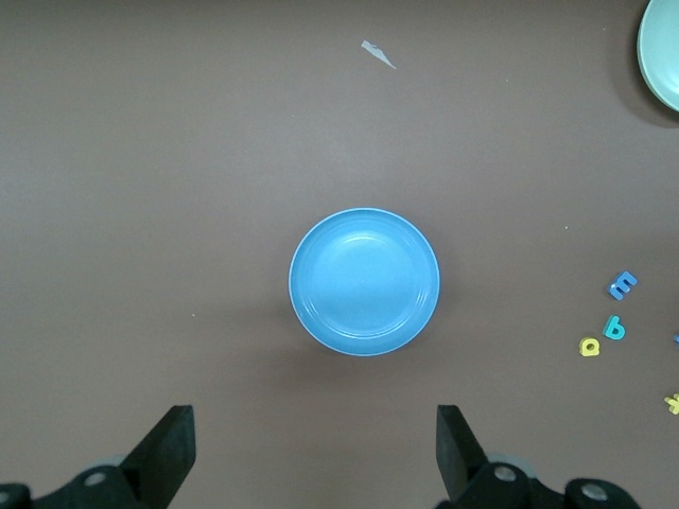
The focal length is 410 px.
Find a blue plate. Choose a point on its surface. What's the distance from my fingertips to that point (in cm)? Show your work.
Where the fingertips would meet: at (317, 414), depth ≈ 16.4 cm
Blue plate: at (364, 267), depth ≈ 55.9 cm
Ahead = object depth − fingertip depth = 55.9 − 16.4 = 39.5 cm
Right of the fingertips ≈ 4.0 cm
Down from the fingertips ≈ -5.1 cm
Distance = √(ahead² + right² + down²) = √(39.5² + 4.0² + (-5.1)²) = 40.0 cm
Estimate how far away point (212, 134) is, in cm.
54.4
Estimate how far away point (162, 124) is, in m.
0.542
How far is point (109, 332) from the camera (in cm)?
57.3
